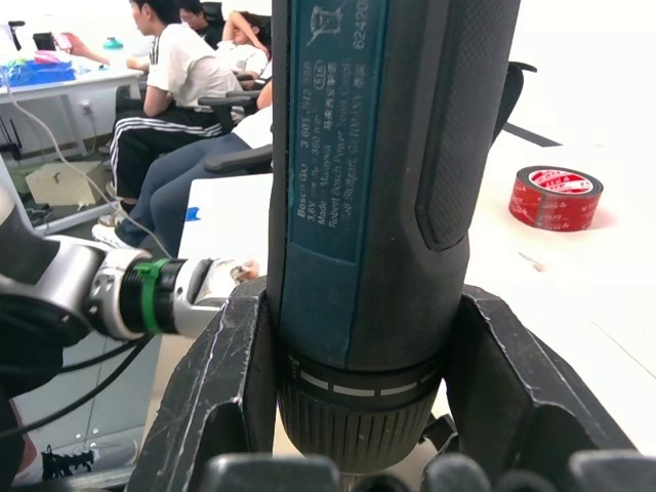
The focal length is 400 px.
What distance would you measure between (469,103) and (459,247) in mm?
23

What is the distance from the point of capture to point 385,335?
0.221 feet

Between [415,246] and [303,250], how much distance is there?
18 mm

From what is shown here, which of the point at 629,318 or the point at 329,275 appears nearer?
the point at 329,275

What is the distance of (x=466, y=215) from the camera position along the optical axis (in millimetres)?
64

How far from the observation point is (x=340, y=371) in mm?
72

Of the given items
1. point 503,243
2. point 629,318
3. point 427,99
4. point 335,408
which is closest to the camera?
point 427,99

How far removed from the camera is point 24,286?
264 millimetres

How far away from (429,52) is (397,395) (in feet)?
0.191

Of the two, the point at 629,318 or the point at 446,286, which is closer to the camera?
the point at 446,286

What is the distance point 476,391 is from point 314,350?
0.030 meters

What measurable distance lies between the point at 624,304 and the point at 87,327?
469 mm

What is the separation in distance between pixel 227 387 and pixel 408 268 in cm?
3.2

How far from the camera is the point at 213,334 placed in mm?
68

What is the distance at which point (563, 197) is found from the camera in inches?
19.35

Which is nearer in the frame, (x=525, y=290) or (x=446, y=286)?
(x=446, y=286)

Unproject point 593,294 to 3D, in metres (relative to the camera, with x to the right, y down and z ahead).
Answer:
(0.262, 0.053, 0.399)

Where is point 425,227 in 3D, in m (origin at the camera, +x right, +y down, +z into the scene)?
(0.014, -0.002, 0.061)

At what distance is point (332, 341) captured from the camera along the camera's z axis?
0.226ft

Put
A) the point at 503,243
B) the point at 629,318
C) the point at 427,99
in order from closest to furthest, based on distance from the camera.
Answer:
1. the point at 427,99
2. the point at 629,318
3. the point at 503,243

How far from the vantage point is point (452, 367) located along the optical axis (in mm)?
83

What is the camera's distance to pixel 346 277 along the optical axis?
0.206 feet

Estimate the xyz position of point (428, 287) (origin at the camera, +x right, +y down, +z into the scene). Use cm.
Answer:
(1.6, 0.8, 6.6)
